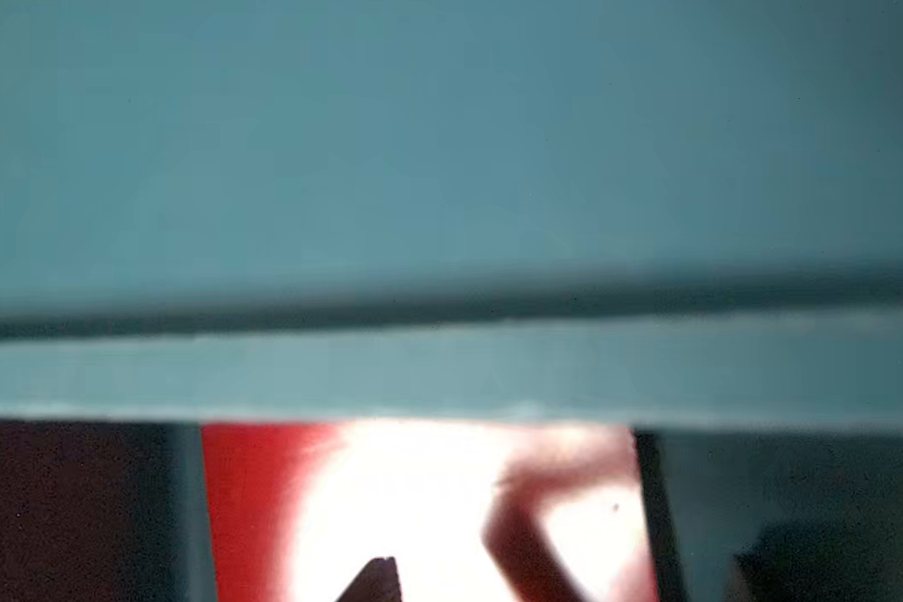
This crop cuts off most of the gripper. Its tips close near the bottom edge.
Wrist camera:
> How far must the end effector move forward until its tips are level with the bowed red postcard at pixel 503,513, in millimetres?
In the gripper's forward direction, the gap from the tips to the bowed red postcard at pixel 503,513 measures 11 millimetres.
